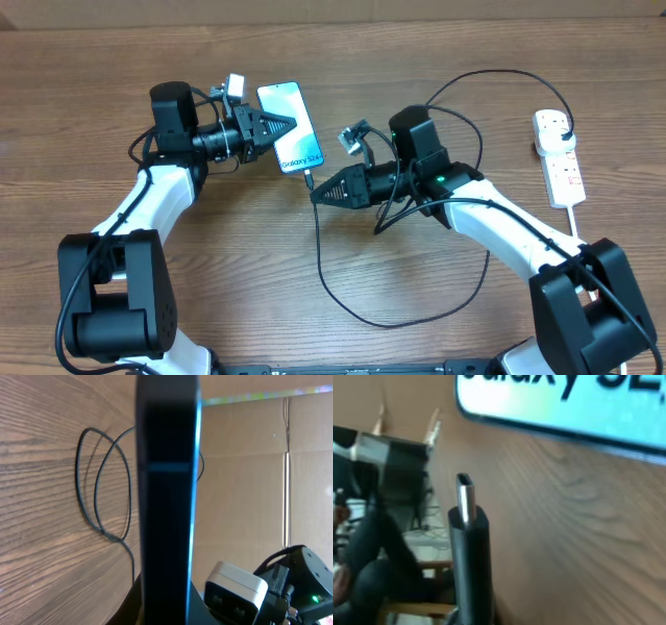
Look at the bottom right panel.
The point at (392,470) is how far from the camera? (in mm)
Depth: 3927 mm.
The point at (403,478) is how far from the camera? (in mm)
Depth: 3956 mm.
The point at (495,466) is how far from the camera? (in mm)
Depth: 567 mm.
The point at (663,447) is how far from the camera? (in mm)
Depth: 62 mm.
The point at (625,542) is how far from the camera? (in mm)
Depth: 320 mm.
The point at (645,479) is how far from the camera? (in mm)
Depth: 311 mm.
